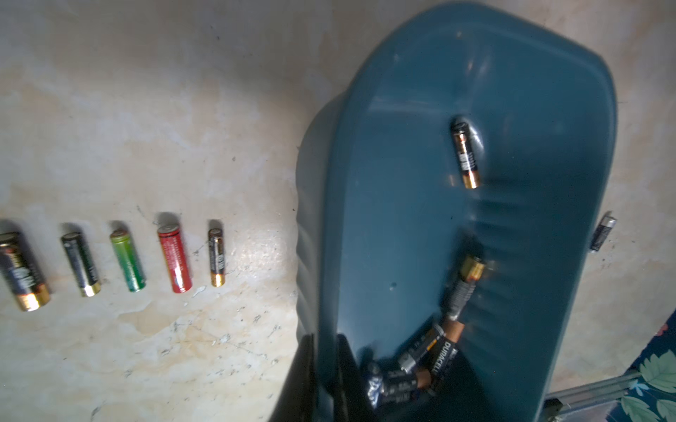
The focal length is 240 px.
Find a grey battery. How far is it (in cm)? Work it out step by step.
Location: (74, 242)
Endpoints: (70, 232), (93, 295)
Apparent size = sqrt((93 - 70)**2 + (295 - 232)**2) = 67 px
Real size ~ 4.4 cm
Distance = focal length * real size / apparent size = 240 * 4.4 / 67 = 15.8 cm
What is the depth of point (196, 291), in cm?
19.0
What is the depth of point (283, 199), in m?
0.178
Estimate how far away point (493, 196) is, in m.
0.157
